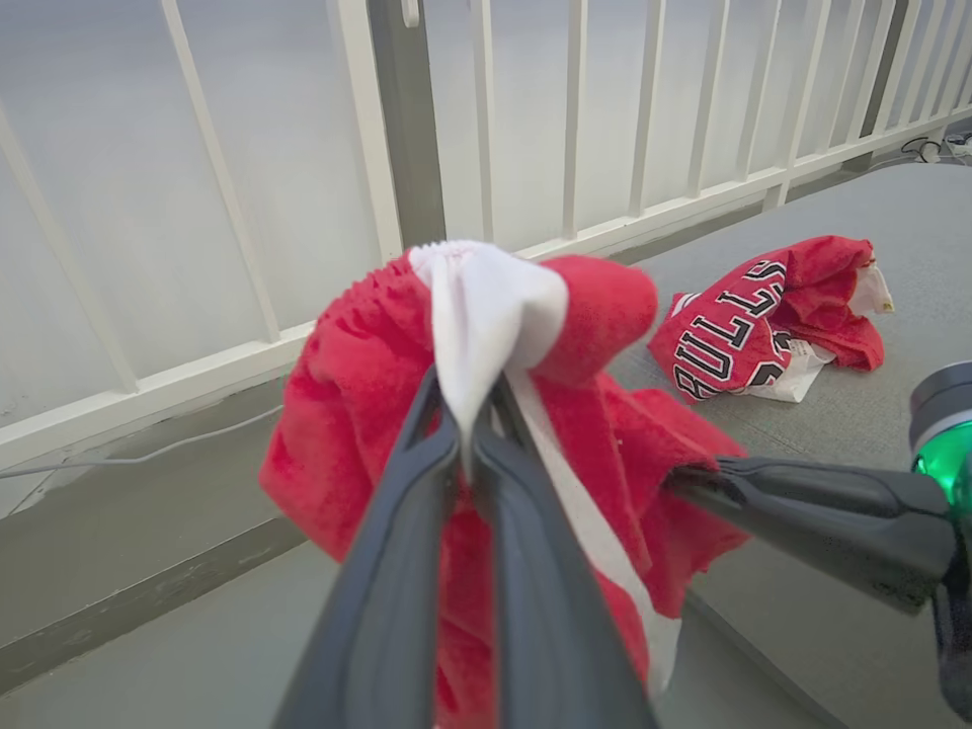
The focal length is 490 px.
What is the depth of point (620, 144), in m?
1.25
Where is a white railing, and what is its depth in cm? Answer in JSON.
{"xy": [971, 38], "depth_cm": 154.3}
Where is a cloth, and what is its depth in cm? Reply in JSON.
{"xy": [746, 340], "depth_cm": 41.2}
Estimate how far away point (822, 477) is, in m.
0.15
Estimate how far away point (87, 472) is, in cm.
80.2
